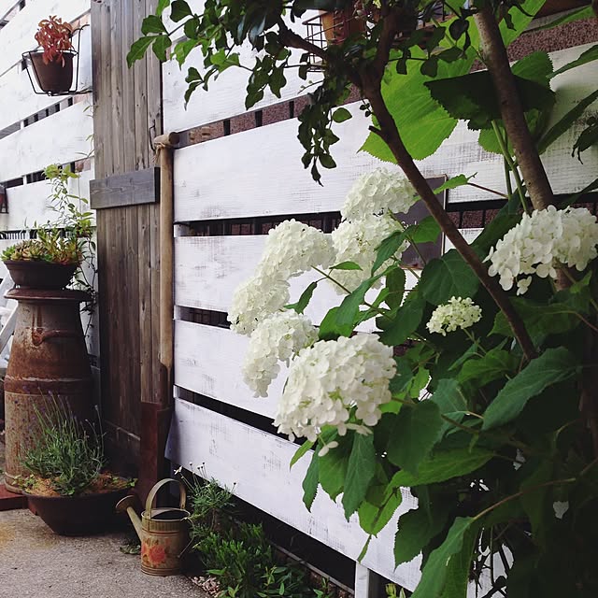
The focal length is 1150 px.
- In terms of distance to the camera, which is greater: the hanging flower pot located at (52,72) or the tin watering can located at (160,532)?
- The hanging flower pot
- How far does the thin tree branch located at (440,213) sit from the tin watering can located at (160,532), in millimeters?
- 1707 millimeters
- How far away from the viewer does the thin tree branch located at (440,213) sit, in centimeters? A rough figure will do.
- 206 centimeters
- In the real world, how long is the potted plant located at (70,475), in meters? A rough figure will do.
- 0.44 meters
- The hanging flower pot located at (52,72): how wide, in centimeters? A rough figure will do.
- 17 centimeters
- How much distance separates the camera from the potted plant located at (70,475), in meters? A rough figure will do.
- 3.71 meters
